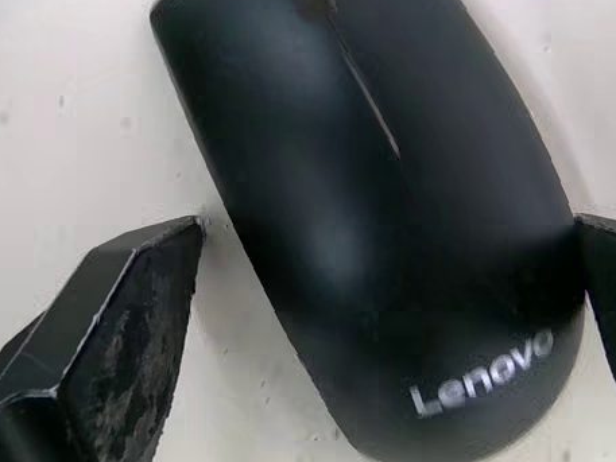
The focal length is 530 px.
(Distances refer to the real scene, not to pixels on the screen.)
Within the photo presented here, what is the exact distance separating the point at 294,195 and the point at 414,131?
2.4 cm

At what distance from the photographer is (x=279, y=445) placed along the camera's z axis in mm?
102

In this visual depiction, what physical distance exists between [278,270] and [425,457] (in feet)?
0.14

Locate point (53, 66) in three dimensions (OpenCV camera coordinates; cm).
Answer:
(-5.1, -3.3, 10.4)

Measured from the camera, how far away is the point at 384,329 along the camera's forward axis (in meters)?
0.09

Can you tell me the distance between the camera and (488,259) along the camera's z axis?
0.282 feet

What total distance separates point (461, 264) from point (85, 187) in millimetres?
73

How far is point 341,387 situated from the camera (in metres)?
0.09

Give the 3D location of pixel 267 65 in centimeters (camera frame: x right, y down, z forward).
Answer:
(-0.7, -3.0, 9.3)

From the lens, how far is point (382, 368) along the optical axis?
0.282 ft

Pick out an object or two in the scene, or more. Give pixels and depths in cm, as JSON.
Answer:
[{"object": "glossy black curved mouse cover", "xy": [370, 183], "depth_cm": 8.9}]

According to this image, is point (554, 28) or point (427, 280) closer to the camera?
point (427, 280)

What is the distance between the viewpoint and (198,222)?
4.08 inches

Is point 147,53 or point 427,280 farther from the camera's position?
point 147,53

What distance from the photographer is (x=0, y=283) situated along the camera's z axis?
0.10 metres

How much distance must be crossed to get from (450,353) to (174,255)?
4.8cm

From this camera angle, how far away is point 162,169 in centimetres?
10.5
